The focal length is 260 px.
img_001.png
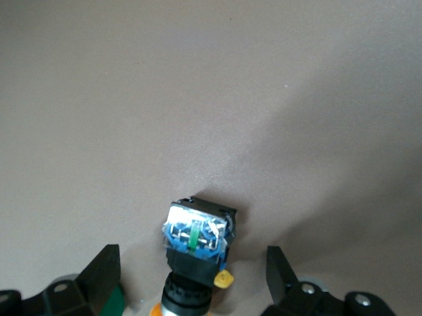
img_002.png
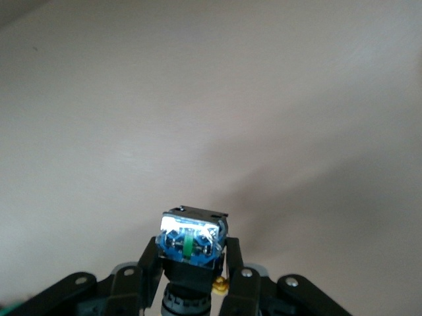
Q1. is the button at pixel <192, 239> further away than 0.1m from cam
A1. yes

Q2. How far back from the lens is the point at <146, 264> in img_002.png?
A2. 0.126m

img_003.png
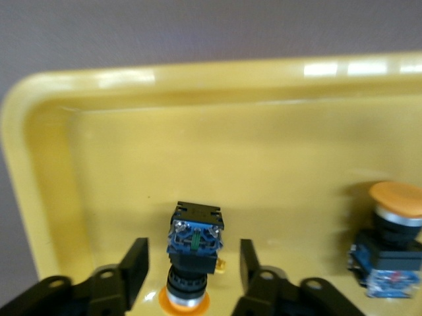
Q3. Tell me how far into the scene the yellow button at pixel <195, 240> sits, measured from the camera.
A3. 0.167m

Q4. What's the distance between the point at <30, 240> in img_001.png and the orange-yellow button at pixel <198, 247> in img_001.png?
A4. 0.169m

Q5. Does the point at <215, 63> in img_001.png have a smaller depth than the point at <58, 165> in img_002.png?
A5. yes

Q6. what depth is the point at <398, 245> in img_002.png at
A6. 0.233m

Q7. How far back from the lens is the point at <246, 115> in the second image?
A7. 0.238m

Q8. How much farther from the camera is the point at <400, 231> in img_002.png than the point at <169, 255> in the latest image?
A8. 0.062m

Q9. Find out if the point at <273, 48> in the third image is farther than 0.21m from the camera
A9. no

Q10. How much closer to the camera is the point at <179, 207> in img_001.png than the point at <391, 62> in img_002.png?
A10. 0.083m

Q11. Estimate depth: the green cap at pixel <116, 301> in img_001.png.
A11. 0.178m

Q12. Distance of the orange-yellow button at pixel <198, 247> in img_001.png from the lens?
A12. 0.137m

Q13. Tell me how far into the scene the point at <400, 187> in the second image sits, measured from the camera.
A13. 0.229m

